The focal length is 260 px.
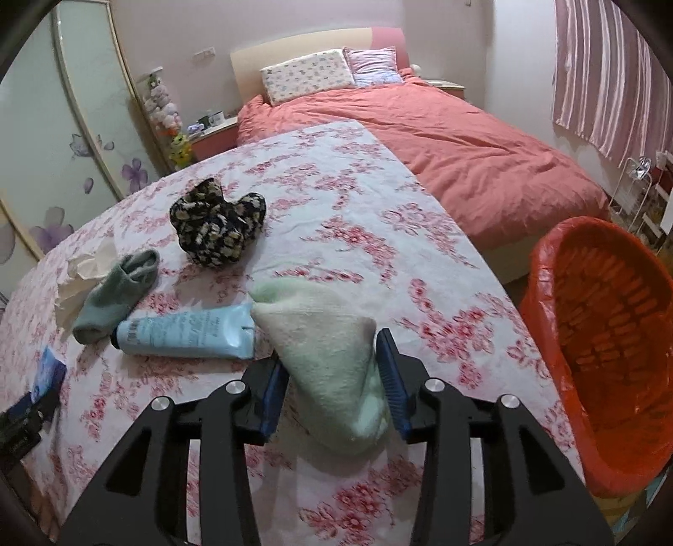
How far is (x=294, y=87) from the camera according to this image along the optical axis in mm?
1528

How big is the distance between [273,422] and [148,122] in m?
2.450

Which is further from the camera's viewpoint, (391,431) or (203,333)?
(203,333)

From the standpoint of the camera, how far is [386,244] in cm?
17.3

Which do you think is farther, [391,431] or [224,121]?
[224,121]

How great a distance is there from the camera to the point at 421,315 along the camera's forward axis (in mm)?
136

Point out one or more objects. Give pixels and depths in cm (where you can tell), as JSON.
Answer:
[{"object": "teal sock", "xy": [118, 290], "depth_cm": 15.9}, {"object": "light blue tube", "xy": [189, 332], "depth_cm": 13.1}, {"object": "pale green sock", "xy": [332, 336], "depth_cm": 9.8}, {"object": "pink cover", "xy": [463, 147], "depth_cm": 80.2}, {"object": "dark floral cloth", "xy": [219, 223], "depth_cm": 15.9}, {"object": "crumpled tissue", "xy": [91, 261]}]

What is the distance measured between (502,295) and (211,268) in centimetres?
20.4

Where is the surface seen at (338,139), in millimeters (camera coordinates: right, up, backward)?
(3, 175, -308)

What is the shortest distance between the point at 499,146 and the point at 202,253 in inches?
43.19

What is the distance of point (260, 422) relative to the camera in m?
0.065

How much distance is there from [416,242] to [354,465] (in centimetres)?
14.0

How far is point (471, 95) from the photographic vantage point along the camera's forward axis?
2091mm

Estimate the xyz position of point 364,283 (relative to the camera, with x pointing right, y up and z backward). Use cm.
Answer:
(1.7, -0.6, -15.6)

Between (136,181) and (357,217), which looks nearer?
(357,217)

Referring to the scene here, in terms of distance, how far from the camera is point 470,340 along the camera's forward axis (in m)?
0.121

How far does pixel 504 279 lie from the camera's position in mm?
666

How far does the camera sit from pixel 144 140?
4.961ft
